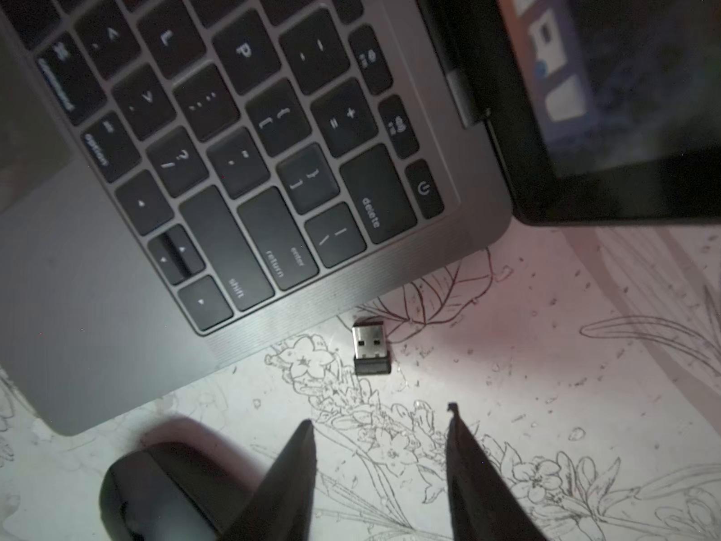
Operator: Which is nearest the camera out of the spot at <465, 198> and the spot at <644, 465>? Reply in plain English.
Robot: The spot at <465, 198>.
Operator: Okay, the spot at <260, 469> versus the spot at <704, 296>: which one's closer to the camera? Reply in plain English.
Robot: The spot at <704, 296> is closer.
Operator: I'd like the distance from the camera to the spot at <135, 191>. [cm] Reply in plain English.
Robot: 11.1 cm from the camera.
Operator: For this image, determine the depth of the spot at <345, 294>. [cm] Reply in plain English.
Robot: About 10.9 cm from the camera.
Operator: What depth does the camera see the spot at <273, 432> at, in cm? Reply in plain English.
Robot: 14.1 cm.
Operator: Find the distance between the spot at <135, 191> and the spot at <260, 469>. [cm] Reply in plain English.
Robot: My estimate is 12.4 cm.
